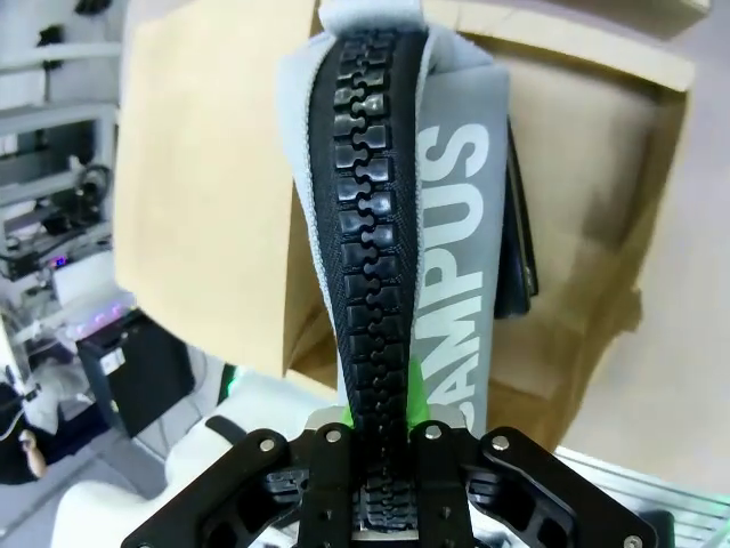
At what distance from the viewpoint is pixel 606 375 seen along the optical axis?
0.265 m

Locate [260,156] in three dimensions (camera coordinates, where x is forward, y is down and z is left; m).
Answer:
(0.221, -0.070, 0.059)

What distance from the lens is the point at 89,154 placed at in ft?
5.494

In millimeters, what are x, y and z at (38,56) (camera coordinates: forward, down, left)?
(1123, -923, 1335)

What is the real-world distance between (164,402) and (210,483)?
211.9cm

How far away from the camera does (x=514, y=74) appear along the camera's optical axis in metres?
0.221

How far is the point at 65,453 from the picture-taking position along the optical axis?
6.031 feet

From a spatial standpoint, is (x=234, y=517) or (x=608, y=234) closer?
(x=234, y=517)

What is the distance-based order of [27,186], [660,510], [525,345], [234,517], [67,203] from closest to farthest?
1. [234,517]
2. [525,345]
3. [660,510]
4. [27,186]
5. [67,203]

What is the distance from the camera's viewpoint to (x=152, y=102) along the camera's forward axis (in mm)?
258

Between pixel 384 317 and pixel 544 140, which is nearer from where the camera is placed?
pixel 384 317

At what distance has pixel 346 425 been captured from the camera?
0.113 m

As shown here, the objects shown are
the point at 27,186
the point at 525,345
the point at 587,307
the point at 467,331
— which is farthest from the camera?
the point at 27,186

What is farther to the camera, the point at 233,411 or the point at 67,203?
the point at 67,203

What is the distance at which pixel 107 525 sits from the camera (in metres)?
0.285

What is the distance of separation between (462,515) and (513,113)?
8.97 inches

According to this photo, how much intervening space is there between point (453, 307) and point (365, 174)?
3.06 inches

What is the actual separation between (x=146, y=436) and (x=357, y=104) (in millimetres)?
3415

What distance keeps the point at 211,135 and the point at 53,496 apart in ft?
13.055

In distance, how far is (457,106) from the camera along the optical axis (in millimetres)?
117

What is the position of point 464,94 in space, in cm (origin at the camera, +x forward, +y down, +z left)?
(11.5, -5.7, -3.0)

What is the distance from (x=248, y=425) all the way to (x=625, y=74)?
0.468 meters

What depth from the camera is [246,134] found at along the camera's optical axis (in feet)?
0.719
